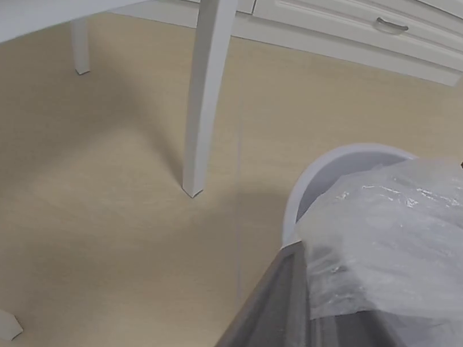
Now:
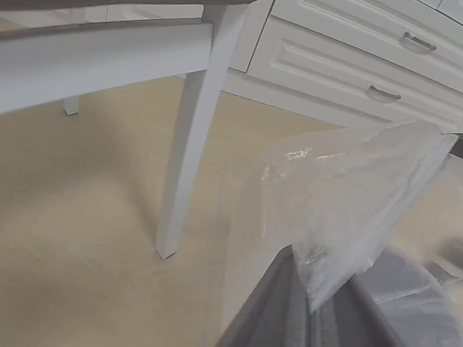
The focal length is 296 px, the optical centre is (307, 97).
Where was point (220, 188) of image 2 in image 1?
[238, 126]
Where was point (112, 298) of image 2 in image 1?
[145, 241]
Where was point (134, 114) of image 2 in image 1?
[146, 65]
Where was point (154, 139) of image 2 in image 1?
[169, 86]
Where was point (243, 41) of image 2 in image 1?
out of view
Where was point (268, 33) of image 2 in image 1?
out of view
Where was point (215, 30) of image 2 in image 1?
out of view
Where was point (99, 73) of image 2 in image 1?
out of view
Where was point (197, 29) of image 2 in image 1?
out of view
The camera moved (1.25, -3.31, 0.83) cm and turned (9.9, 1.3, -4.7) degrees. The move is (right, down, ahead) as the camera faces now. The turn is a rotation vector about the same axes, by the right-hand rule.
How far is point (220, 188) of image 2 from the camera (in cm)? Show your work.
Match in image 1: (238, 126)
Lens distortion: too large to triangulate
Depth by eye ≈ 55.6 cm
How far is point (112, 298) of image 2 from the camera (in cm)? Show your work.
Match in image 1: (145, 241)
Lens distortion: too large to triangulate
Depth by eye ≈ 30.9 cm
